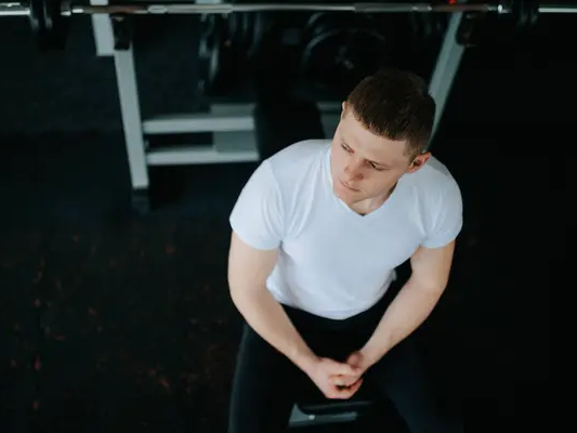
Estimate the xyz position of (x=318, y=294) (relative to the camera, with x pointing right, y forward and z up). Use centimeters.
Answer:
(6, 132, -15)

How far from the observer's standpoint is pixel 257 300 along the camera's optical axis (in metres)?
1.27

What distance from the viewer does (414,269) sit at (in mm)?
1317

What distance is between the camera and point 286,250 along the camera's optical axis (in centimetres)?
123

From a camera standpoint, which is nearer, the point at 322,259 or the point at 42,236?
the point at 322,259

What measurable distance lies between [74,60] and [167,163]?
2.06 feet

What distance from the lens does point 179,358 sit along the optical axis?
1.82 m

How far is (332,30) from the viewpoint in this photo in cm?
167

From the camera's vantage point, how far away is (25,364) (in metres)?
1.77

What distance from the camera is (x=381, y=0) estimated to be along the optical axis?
1797mm

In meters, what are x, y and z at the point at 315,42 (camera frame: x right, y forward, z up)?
(0.07, 1.71, 0.43)

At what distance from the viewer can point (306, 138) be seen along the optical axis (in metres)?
1.48

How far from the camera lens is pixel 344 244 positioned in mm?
1190

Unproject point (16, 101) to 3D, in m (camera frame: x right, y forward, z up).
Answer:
(-0.88, 2.27, 0.37)

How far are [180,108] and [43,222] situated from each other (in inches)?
24.0

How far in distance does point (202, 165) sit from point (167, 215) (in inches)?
8.8

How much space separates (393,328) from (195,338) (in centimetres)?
70

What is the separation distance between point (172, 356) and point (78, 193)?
1.99 feet

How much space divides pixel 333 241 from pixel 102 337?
897mm

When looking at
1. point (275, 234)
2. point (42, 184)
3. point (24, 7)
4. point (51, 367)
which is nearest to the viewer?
point (275, 234)

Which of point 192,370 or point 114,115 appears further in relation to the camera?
point 114,115

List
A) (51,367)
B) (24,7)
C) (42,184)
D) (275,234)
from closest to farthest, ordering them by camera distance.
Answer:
1. (275,234)
2. (24,7)
3. (51,367)
4. (42,184)
